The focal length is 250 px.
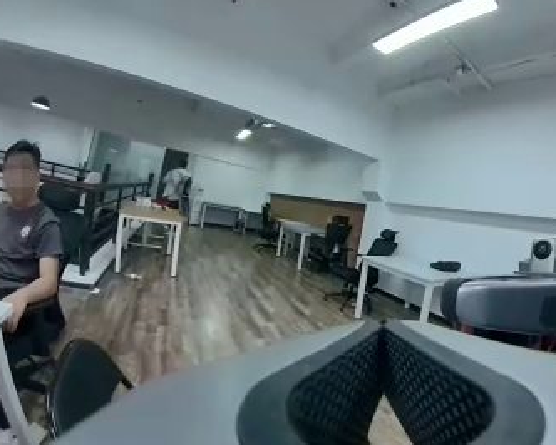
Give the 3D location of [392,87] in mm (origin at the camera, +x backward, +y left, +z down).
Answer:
(-3211, -1595, -2060)

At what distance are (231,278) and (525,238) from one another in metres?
3.857

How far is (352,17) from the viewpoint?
91.68 inches

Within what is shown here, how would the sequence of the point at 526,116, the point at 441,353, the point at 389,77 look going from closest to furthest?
the point at 441,353
the point at 526,116
the point at 389,77

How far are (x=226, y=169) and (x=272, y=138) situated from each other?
4.655ft

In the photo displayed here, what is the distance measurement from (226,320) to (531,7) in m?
4.107

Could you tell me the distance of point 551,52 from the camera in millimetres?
1077

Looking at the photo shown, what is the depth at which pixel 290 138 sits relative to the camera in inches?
251.25

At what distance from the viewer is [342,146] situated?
345.3 centimetres

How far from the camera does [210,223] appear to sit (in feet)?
24.053

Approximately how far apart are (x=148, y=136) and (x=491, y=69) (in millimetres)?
7281

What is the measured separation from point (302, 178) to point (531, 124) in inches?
205.15

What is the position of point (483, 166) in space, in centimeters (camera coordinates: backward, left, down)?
(-220.4, -230.7, -64.5)

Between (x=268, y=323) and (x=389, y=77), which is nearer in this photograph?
(x=268, y=323)

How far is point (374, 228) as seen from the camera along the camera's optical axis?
3.941 metres

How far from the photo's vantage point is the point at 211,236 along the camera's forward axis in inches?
278.62

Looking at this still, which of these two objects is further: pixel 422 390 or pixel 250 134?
pixel 250 134

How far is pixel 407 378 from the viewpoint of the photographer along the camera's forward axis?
7.9cm

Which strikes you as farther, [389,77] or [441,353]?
[389,77]

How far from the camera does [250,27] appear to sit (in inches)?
108.34

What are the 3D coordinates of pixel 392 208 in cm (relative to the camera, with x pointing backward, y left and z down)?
(-363.2, -174.3, -21.0)

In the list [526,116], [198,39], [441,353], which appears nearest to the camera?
[441,353]

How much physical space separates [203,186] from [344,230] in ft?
13.319
